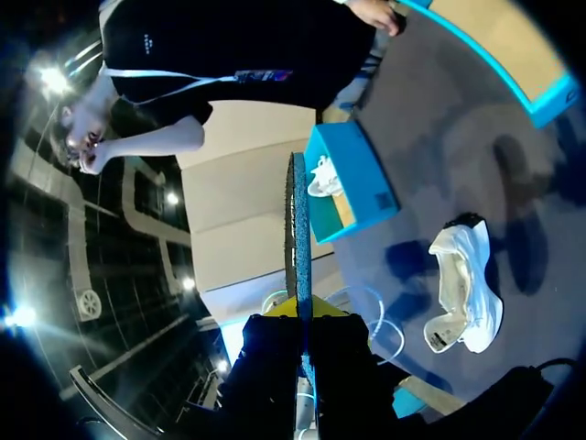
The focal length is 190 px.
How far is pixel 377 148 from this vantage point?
0.478m

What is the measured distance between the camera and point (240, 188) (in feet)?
6.851

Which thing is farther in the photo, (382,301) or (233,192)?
(233,192)

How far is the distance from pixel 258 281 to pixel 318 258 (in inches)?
25.58

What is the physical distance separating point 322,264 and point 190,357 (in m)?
5.600

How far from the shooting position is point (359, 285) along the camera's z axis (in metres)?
0.836

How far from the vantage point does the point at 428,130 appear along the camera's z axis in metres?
0.304

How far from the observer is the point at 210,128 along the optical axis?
5.756 feet

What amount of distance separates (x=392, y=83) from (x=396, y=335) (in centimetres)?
82.0

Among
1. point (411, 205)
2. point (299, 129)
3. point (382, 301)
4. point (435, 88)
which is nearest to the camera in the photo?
point (435, 88)

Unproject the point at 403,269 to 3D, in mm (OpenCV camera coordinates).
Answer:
(288, 132, 512)

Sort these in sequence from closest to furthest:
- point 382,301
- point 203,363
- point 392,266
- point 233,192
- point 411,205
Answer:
point 411,205 < point 392,266 < point 382,301 < point 233,192 < point 203,363

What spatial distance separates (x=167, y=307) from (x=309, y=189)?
554.9 centimetres

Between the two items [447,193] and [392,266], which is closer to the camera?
[447,193]

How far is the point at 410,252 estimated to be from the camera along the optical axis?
0.469 metres

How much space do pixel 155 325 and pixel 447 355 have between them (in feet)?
18.173

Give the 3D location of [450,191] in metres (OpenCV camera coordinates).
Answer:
(0.288, -0.069, 0.304)

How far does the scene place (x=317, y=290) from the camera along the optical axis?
6.475 feet

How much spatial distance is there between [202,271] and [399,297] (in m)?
1.824

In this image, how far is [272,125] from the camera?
204.5 cm

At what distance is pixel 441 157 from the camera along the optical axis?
0.975 feet

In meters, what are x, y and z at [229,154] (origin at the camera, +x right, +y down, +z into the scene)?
(-0.946, -0.872, 2.127)
